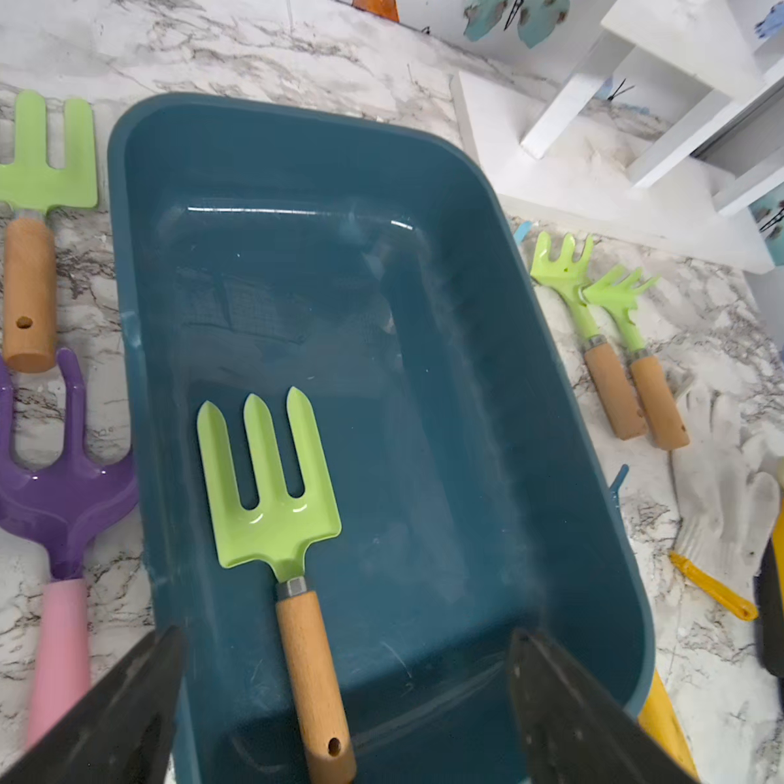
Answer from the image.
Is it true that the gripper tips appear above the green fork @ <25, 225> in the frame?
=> No.
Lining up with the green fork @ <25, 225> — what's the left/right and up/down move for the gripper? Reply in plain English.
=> About 17.1 cm left and 6.0 cm up.
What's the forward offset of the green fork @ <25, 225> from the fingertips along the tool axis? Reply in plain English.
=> It's 18.8 cm.
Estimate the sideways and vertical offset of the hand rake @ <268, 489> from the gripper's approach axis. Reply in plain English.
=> The sideways and vertical offset from the gripper's axis to the hand rake @ <268, 489> is 4.2 cm left and 6.6 cm down.
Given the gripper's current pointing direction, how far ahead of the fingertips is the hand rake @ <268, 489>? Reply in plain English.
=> It's 13.7 cm.
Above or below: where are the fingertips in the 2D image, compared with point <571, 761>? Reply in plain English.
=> In the 2D image, the fingertips are above point <571, 761>.
